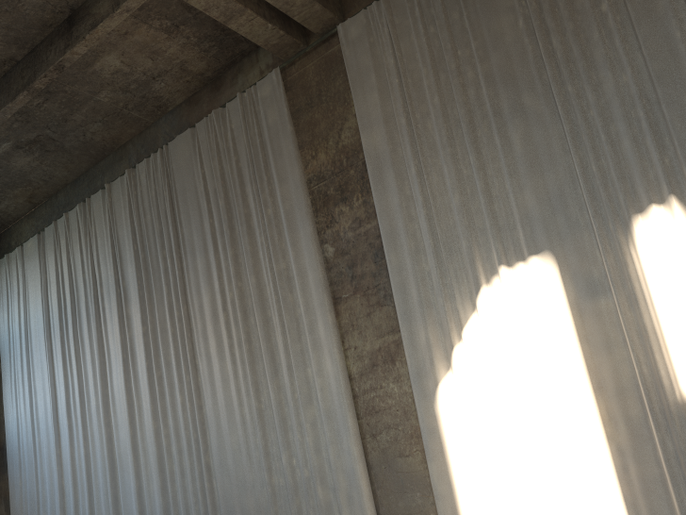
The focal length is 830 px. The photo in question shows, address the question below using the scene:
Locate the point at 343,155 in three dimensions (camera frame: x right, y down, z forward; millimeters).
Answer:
(3, -1382, 11519)

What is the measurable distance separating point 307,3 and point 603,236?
525cm

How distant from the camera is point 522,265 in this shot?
9357 mm

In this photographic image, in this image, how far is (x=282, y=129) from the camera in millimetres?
12099

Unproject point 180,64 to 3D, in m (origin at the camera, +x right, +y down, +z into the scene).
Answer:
(-2.50, -2.94, 13.01)

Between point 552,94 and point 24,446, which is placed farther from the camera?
point 24,446

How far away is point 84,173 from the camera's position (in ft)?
50.0

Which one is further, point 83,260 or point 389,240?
point 83,260

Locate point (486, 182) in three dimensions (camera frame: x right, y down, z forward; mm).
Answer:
(1674, -861, 9861)

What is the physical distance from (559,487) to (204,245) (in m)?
6.52

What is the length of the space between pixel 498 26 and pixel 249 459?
641 centimetres

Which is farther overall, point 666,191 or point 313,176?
point 313,176

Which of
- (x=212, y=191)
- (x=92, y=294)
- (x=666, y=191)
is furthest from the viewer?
(x=92, y=294)

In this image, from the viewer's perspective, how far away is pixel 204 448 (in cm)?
1171

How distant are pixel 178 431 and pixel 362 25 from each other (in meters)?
6.34

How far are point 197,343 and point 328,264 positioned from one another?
98.7 inches

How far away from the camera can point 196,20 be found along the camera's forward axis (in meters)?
12.2

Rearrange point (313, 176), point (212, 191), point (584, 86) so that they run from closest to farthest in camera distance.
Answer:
1. point (584, 86)
2. point (313, 176)
3. point (212, 191)

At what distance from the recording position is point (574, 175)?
364 inches

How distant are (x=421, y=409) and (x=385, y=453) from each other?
0.83m

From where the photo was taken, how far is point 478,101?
33.4 feet

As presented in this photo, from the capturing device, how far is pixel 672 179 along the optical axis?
8576mm

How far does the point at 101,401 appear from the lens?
13282mm
